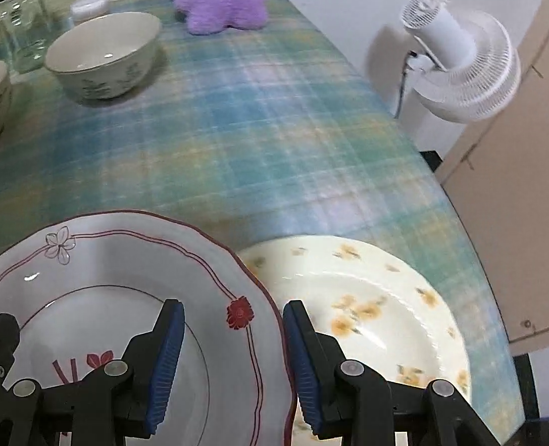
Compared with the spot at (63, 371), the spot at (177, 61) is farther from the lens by 210 mm.
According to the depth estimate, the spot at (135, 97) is 289 mm from the camera.
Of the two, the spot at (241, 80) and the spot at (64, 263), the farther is the spot at (241, 80).
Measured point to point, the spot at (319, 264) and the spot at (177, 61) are 301 mm apart.
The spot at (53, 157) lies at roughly 240 mm from the camera.
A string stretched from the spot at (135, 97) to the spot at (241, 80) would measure 118 mm.
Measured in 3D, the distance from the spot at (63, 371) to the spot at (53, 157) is 215 mm.
